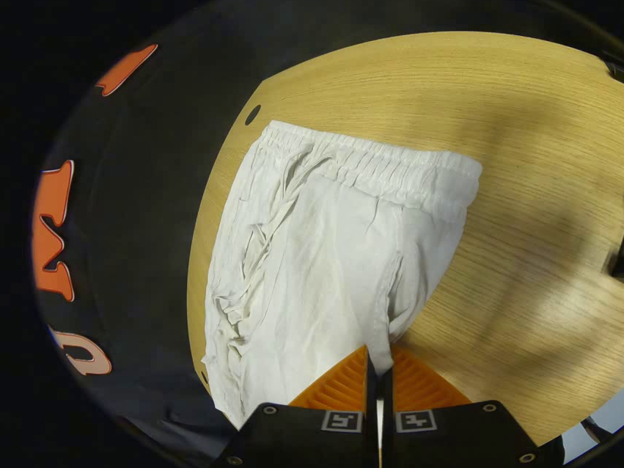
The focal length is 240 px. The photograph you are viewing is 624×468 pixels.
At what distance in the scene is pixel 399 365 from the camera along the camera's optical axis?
0.321 feet

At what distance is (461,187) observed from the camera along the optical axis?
0.11 m

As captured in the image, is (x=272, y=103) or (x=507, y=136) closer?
(x=507, y=136)

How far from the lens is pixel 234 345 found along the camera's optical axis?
27.7 centimetres

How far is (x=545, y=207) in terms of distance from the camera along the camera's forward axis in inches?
2.87

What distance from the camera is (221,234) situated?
0.36m

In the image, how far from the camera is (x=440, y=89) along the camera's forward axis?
0.422ft

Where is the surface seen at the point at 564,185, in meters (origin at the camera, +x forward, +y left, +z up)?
(0.064, -0.125, 0.033)

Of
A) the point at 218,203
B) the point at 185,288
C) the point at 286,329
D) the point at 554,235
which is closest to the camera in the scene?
the point at 554,235

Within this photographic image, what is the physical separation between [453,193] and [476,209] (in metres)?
0.02

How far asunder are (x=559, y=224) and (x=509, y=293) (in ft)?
0.17

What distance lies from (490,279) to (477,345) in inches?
1.71

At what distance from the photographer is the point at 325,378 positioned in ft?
0.31

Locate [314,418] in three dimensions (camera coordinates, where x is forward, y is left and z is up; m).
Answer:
(0.058, 0.005, -0.071)

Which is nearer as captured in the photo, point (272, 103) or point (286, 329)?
point (286, 329)

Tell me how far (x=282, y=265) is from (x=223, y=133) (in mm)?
500

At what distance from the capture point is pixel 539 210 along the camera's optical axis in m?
0.08

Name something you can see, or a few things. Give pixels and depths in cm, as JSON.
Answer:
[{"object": "trousers", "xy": [330, 257], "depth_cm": 17.1}, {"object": "elastic waist", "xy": [381, 168], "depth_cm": 14.9}]
